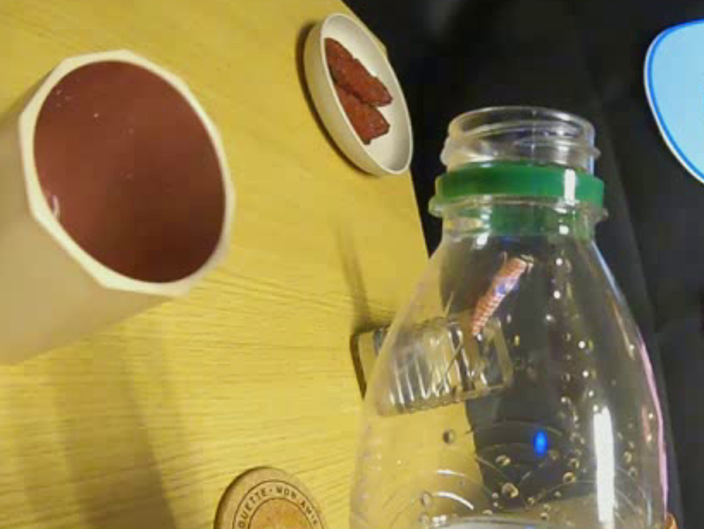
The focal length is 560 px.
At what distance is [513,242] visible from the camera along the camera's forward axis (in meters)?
0.09

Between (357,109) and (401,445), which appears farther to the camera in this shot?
(357,109)

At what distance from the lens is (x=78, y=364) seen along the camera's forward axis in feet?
0.77

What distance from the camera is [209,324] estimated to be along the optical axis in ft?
1.05

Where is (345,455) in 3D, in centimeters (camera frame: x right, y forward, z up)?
(-0.9, 35.8, -14.4)

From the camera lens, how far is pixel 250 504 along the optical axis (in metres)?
0.27

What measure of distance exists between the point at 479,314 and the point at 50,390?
204 millimetres

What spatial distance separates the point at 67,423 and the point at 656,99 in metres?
0.74

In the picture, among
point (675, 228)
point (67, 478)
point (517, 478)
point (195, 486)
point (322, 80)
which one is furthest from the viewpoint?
point (675, 228)

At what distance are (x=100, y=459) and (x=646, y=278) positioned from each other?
24.22 inches

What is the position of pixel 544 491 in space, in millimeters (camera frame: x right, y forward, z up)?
(29, 79, -41)

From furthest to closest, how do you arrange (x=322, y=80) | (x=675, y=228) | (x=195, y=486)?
(x=675, y=228) > (x=322, y=80) > (x=195, y=486)

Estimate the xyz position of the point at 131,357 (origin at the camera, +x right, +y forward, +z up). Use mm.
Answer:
(-111, 261, -47)

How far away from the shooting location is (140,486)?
22.6 cm

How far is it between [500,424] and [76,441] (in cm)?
20.2

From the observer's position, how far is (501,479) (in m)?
0.08

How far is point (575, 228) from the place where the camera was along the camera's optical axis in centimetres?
9.3

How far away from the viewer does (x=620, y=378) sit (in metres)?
0.08

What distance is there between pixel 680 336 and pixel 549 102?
1.302ft

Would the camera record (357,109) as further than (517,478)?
Yes

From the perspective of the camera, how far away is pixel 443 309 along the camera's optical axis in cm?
9.3

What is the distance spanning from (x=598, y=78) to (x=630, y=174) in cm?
17.1

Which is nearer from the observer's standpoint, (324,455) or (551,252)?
(551,252)
